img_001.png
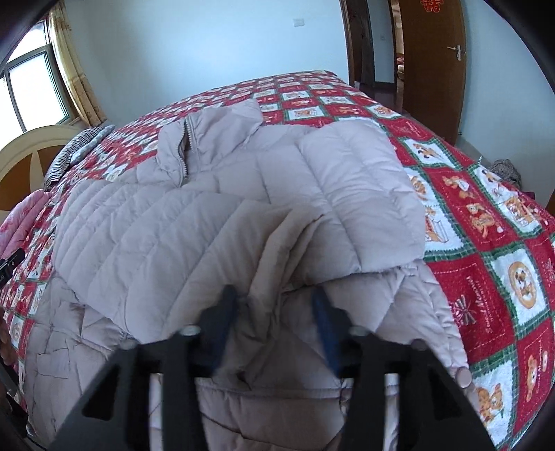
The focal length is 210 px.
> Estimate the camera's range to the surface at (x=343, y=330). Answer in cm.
about 7.5 cm
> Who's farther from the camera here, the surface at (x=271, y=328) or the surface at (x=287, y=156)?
the surface at (x=287, y=156)
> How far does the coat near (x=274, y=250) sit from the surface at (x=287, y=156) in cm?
about 11.8 cm
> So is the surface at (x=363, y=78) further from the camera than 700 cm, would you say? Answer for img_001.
no
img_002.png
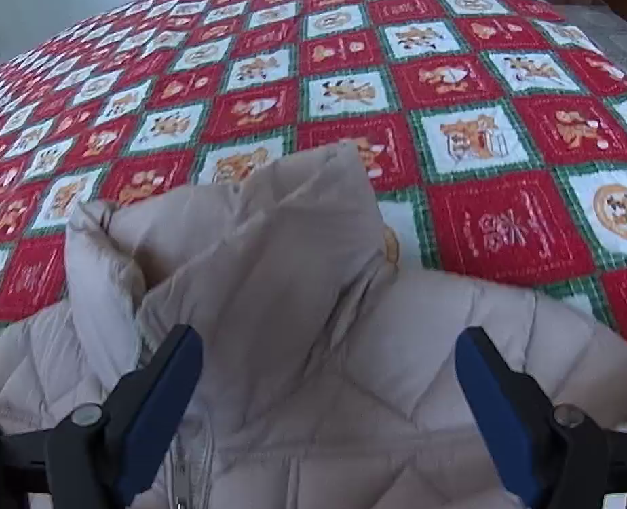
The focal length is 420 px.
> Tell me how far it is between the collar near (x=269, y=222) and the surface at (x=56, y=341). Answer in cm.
about 17.9 cm
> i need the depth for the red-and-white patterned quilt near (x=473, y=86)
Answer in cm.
about 35.5 cm
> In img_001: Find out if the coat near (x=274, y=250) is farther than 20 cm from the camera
no
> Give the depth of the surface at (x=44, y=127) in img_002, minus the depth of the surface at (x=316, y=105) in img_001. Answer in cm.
9.6 cm
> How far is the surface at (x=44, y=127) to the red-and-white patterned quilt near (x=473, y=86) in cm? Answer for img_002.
about 61.2 cm
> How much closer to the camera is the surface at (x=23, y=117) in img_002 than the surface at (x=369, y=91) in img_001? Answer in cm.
225.3 cm
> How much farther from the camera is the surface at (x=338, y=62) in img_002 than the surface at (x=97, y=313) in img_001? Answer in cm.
29.4 cm
